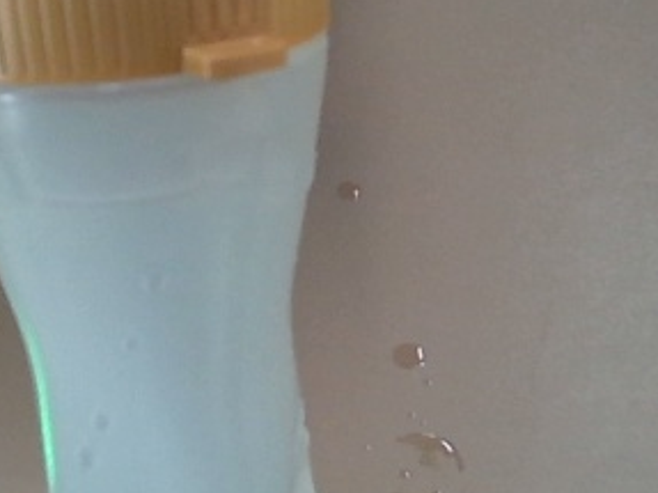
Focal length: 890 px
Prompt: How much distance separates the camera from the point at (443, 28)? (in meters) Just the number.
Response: 0.331

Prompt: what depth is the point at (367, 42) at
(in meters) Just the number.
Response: 0.337

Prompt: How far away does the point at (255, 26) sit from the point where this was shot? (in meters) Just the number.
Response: 0.099

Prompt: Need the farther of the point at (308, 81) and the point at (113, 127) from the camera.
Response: point at (308, 81)

